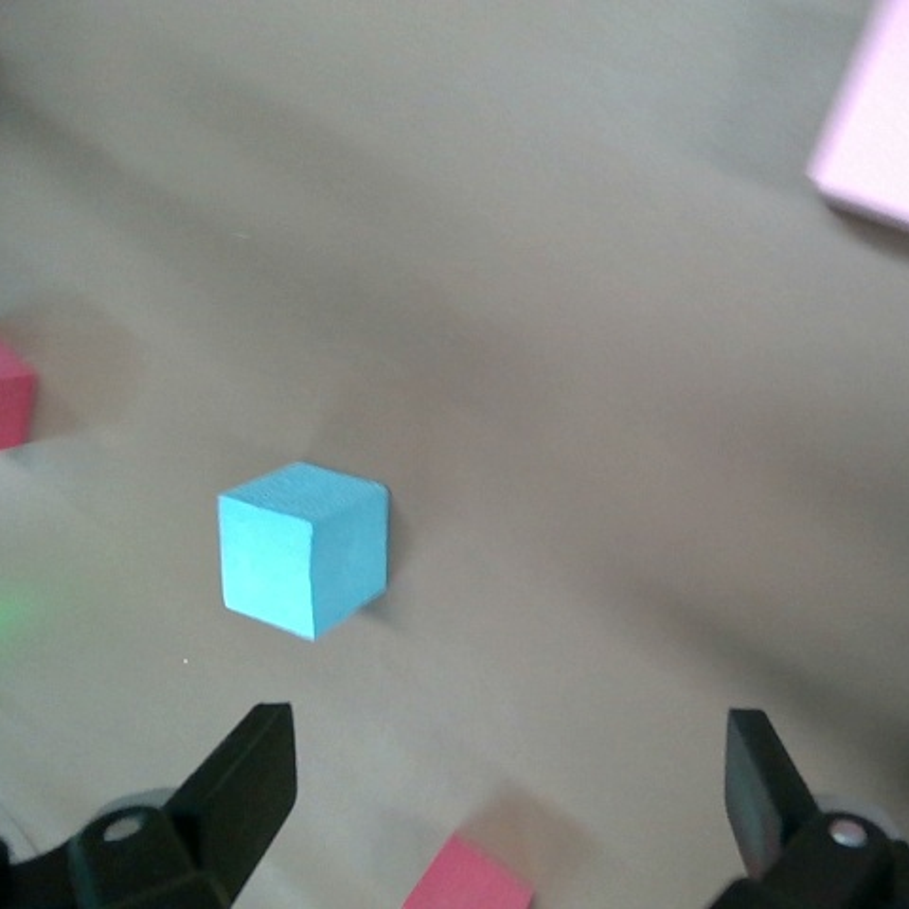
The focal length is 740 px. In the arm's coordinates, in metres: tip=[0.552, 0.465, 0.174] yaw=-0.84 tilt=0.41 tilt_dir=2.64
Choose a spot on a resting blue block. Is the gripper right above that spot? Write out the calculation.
Resting blue block: pixel (305, 525)
Where the gripper would land: (692, 496)
Error right in the picture ~ -0.168 m
Error up in the picture ~ -0.016 m
Picture right, in the arm's axes = (cos(yaw), sin(yaw)) = (cos(-0.84), sin(-0.84)) = (0.667, -0.745)
Picture up, in the arm's axes = (-sin(yaw), cos(yaw)) = (0.745, 0.667)
Move = error right * picture right + error up * picture up = -0.168 * (0.667, -0.745) + (-0.016) * (0.745, 0.667) = (-0.124, 0.114) m
Target = tip + move = (0.552, 0.465) + (-0.124, 0.114) = (0.428, 0.579) m
Distance to move = sqrt((-0.124)**2 + 0.114**2) = 0.168 m
Lined up (within 0.02 m)? 0.168 >= 0.02, so no
